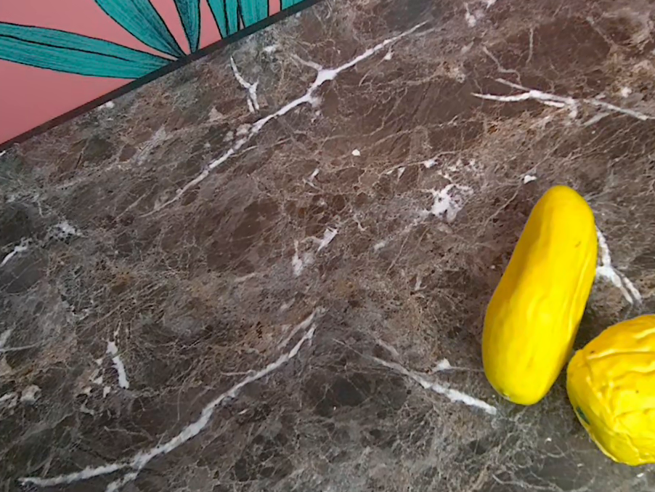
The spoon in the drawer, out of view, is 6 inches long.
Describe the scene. Two yellow objects, one long and smooth and one rounder and wrinkled, sit at the right of a dark brown marbled surface with white veins. In the top left corner is part of a pink surface with teal leaf shapes and a dark edge.
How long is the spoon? 6 inches
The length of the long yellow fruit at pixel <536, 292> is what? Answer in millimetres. Best guess, 119 mm.
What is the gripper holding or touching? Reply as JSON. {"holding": null, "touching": null}
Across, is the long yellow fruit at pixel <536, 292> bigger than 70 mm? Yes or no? no
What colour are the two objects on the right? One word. Yellow
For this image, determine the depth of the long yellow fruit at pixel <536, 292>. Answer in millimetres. 270 mm.
